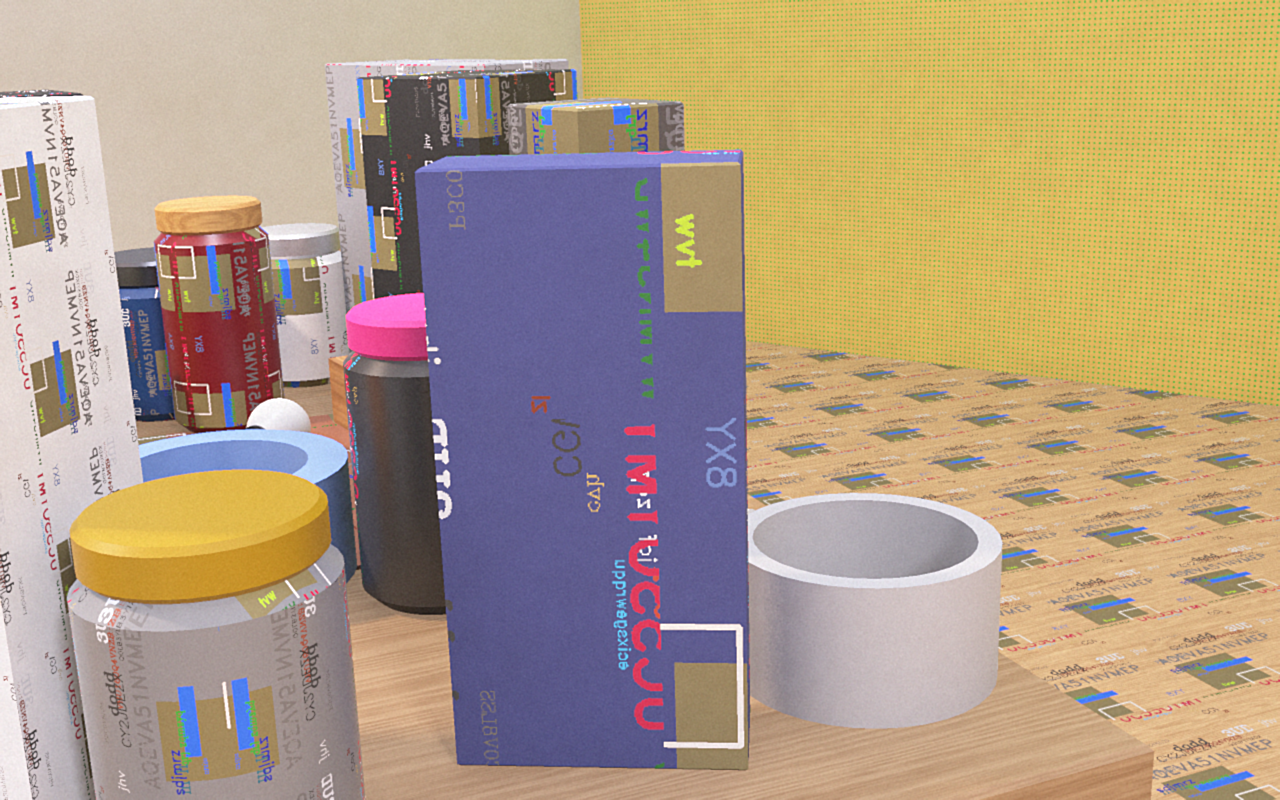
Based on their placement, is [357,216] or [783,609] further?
[357,216]

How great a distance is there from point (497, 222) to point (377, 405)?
0.509ft

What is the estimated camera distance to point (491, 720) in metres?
0.435

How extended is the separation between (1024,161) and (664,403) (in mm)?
3534

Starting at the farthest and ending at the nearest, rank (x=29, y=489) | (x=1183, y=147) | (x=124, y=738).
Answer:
(x=1183, y=147)
(x=29, y=489)
(x=124, y=738)

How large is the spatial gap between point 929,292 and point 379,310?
3566mm

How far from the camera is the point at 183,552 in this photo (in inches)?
13.65

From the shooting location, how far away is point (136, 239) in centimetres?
329.3

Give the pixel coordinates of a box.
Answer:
(591, 454)

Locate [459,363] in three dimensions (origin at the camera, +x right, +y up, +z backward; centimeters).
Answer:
(-5.1, 1.0, -40.6)

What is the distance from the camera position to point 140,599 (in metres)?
0.349

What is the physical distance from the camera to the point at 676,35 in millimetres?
4279

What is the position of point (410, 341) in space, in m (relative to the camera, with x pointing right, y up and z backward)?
(-0.084, 0.021, -0.522)

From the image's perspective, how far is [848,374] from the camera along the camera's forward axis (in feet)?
12.911

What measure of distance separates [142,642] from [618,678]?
0.141m

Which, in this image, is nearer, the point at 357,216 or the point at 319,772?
the point at 319,772

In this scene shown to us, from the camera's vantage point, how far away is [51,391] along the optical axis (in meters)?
0.392

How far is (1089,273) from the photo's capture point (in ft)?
12.144
